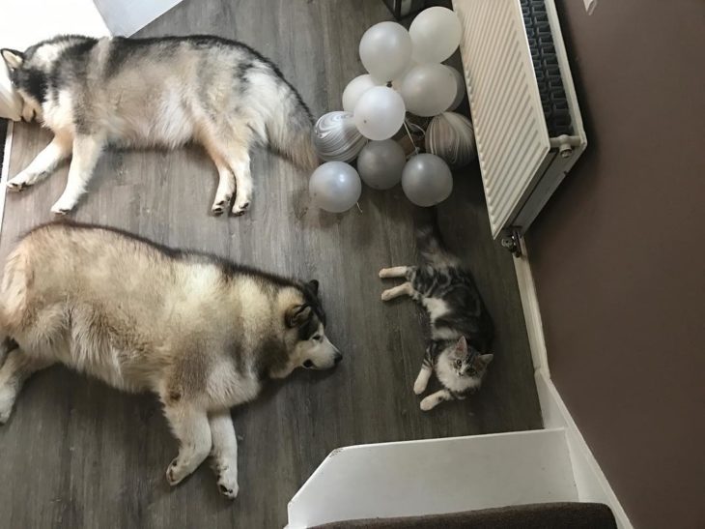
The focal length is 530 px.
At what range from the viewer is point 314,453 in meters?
2.08

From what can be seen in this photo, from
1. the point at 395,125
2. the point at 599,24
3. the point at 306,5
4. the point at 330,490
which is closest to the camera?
the point at 599,24

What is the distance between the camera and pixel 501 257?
2.37m

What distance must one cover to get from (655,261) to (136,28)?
2778mm

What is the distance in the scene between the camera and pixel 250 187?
248 centimetres

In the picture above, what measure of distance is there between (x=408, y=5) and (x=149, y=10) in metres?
1.39

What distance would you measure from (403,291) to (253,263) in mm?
685

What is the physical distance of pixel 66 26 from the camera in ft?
8.76

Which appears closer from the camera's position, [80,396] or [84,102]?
[80,396]

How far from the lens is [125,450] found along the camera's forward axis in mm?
2080

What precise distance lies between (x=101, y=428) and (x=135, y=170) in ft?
3.94

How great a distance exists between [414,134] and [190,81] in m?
1.10

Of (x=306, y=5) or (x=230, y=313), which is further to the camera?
(x=306, y=5)

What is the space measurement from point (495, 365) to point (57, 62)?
8.06 ft

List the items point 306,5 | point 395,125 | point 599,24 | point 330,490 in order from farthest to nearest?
point 306,5, point 395,125, point 330,490, point 599,24

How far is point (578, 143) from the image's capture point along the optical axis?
1.59 meters

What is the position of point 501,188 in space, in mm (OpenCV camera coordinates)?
(578, -295, 2053)

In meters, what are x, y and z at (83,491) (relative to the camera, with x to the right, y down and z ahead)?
(-1.03, 0.87, 2.03)

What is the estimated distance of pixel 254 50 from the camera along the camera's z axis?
2648 mm

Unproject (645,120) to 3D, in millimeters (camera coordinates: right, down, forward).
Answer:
(746, -366, 1351)

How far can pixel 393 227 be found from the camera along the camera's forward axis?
2.43m

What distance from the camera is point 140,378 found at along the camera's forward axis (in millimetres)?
2049
